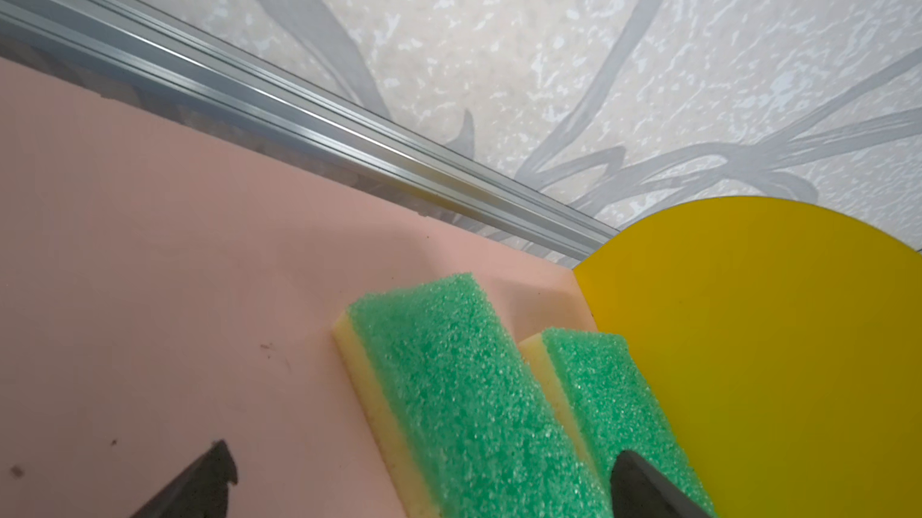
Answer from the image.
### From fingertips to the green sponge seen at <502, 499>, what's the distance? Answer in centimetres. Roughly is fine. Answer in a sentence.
The distance from the fingertips to the green sponge seen at <502, 499> is 5 cm.

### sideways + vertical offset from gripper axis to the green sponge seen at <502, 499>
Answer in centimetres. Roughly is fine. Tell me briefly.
The gripper should go 3 cm right and 4 cm down.

